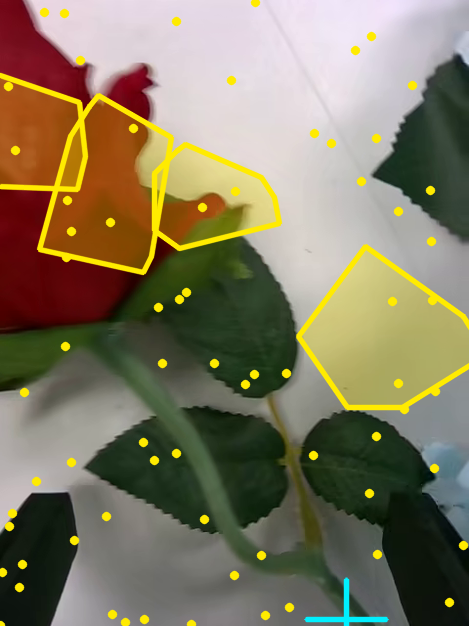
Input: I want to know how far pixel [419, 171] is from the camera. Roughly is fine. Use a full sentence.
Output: Pixel [419, 171] sits 5 in from the camera.
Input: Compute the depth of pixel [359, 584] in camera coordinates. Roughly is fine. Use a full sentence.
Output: The estimated depth of pixel [359, 584] from the camera is 5 in.
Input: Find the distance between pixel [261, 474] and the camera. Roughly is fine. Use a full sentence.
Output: Pixel [261, 474] lies at roughly 5 in from the camera.
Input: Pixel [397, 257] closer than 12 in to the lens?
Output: yes
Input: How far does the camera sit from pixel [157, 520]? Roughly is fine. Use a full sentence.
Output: The image puts pixel [157, 520] at a depth of 5 in.
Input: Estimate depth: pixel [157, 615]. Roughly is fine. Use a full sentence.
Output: Pixel [157, 615] is at a depth of 4 in.
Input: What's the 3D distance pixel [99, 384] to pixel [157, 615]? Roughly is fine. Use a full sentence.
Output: In the real scene, pixel [99, 384] and pixel [157, 615] are separated by 3 in, point to point.
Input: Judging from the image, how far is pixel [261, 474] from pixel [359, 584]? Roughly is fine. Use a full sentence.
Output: The distance from pixel [261, 474] to pixel [359, 584] is 2 in.
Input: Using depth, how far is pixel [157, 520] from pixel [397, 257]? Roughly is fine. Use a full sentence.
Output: Pixel [157, 520] and pixel [397, 257] sit about 5 in from each other.
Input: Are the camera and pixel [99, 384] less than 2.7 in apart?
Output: no
